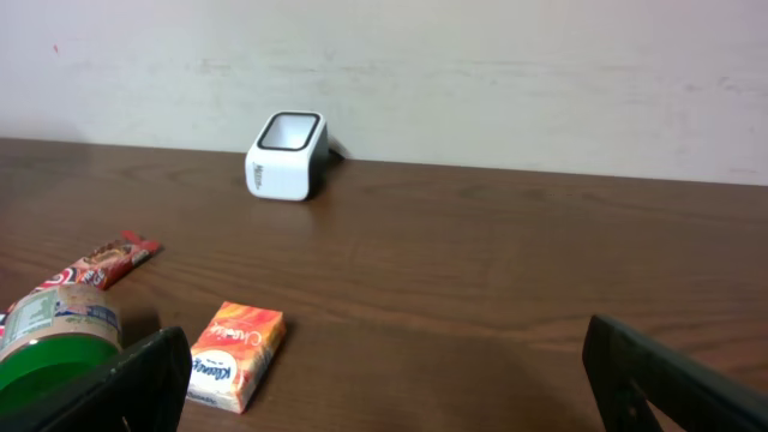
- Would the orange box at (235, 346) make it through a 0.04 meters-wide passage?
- No
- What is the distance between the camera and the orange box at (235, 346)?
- 27.3 centimeters
